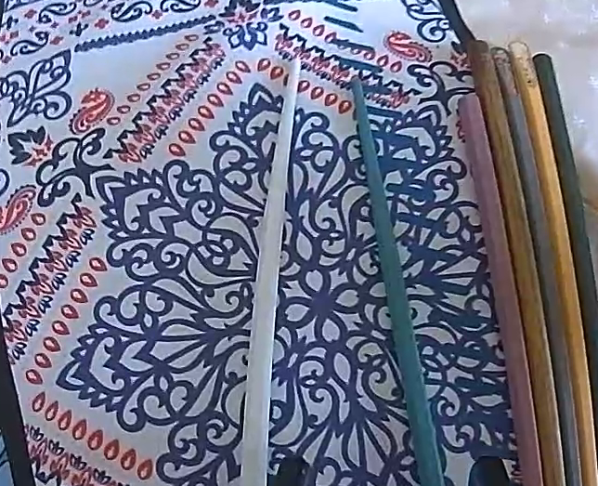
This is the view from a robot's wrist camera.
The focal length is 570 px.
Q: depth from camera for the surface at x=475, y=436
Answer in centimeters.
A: 14.3
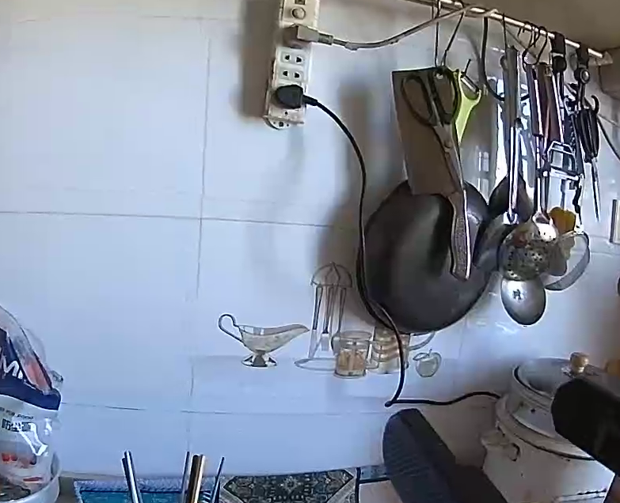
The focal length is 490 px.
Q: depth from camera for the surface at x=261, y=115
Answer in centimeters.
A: 66.1
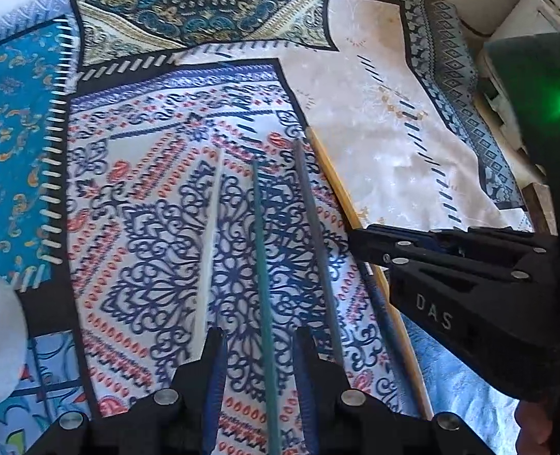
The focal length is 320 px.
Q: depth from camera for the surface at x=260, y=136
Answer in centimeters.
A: 21.2
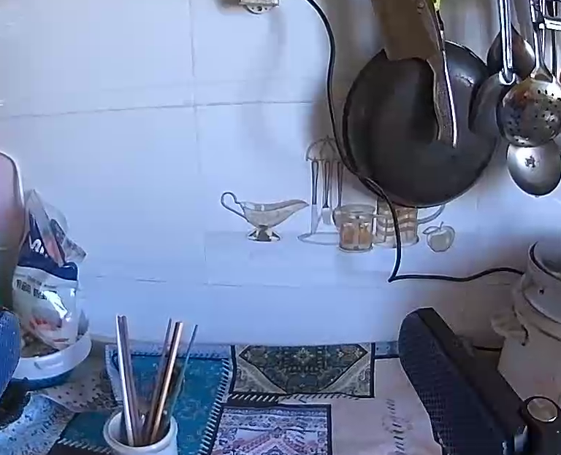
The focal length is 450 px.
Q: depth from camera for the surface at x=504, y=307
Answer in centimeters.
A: 71.5
